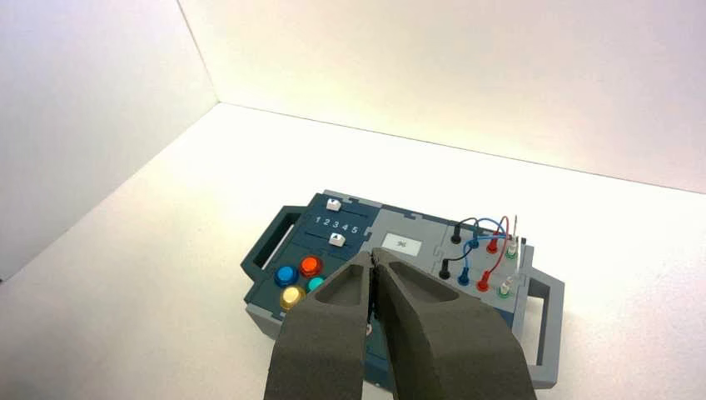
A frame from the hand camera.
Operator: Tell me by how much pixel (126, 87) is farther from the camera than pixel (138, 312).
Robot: 187mm, approximately.
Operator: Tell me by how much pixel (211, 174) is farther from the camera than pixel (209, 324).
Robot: 242mm, approximately.
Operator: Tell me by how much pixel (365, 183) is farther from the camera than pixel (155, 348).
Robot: 167mm, approximately.
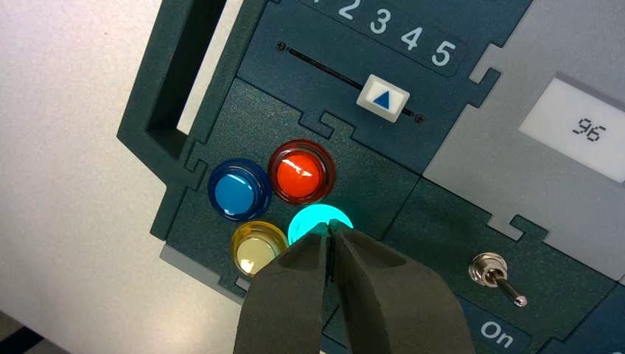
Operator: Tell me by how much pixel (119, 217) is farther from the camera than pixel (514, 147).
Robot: 140mm, approximately.
